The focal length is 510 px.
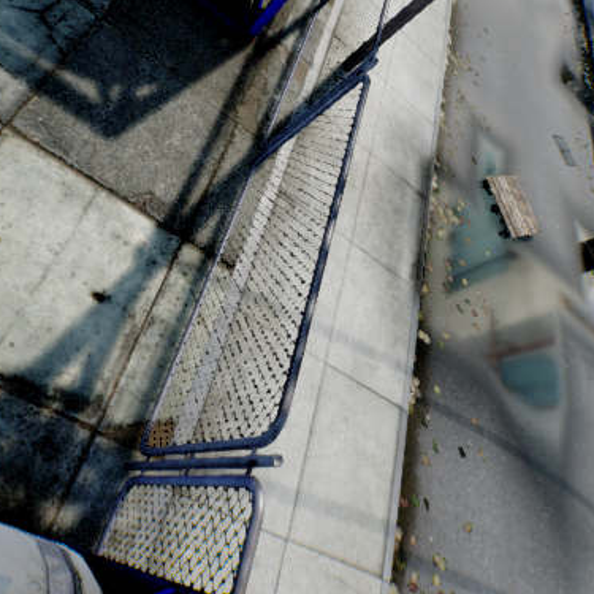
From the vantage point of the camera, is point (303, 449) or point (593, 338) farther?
point (593, 338)

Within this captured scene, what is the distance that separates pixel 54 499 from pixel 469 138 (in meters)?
10.1

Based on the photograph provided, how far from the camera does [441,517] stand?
710cm

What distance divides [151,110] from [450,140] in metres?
6.80

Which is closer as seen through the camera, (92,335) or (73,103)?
(92,335)

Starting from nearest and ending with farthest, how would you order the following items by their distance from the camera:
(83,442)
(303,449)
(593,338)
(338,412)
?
(83,442)
(303,449)
(338,412)
(593,338)

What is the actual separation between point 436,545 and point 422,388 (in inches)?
74.5

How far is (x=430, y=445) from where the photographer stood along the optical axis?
734 centimetres

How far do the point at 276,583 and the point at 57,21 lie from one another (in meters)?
6.19

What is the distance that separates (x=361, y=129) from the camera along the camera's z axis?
26.5ft

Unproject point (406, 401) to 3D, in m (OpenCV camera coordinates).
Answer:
(1.40, 1.31, 6.98)

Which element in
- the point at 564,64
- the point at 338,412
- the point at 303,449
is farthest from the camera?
the point at 564,64

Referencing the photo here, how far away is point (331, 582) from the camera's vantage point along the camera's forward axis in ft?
18.3

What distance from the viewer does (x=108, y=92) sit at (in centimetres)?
529

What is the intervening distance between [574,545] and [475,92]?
913cm

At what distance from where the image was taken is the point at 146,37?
19.1 feet

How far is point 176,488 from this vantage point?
4.77 meters

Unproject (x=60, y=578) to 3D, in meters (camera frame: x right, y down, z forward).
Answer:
(-0.95, 1.11, 2.15)

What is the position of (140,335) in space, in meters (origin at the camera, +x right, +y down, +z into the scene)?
(-1.52, 0.34, 4.88)

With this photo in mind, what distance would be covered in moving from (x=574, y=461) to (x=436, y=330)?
147 inches

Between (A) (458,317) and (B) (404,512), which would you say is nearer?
(B) (404,512)

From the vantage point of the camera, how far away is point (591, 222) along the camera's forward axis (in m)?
13.6

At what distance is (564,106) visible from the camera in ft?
50.2
